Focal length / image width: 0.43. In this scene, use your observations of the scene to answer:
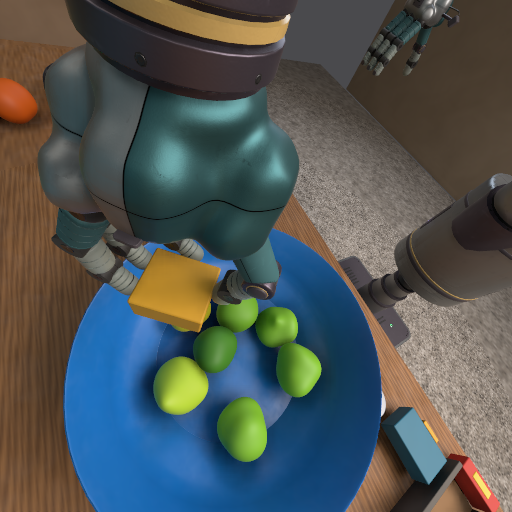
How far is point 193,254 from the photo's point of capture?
0.312 metres

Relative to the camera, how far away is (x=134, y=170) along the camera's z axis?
0.308ft

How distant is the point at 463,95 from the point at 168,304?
13.659 ft

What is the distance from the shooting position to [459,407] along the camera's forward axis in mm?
1636

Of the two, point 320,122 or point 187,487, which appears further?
point 320,122

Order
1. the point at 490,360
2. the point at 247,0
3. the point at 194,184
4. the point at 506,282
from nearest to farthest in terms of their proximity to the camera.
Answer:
the point at 247,0
the point at 194,184
the point at 506,282
the point at 490,360

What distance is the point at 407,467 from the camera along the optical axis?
593mm

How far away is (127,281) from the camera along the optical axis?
27.0 centimetres

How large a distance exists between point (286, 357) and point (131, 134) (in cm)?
58.8

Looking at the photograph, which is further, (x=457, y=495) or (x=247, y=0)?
(x=457, y=495)

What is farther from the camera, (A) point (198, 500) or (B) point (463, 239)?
(B) point (463, 239)

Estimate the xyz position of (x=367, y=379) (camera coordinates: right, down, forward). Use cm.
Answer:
(26.4, 29.2, 55.1)

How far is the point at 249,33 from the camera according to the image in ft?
0.250

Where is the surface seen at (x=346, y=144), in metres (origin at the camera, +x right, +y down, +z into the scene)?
(1.198, -1.477, 3.080)

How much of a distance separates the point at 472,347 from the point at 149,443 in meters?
2.533

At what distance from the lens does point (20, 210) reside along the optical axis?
2.210 feet

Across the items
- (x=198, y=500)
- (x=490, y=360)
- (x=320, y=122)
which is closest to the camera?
(x=198, y=500)

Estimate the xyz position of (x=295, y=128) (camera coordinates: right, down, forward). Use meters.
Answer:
(0.496, -1.600, 2.918)

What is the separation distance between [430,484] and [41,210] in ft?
4.210

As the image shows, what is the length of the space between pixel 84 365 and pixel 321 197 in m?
2.328

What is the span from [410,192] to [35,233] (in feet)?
11.483

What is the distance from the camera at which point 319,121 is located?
3.191m

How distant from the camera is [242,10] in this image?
0.228 feet
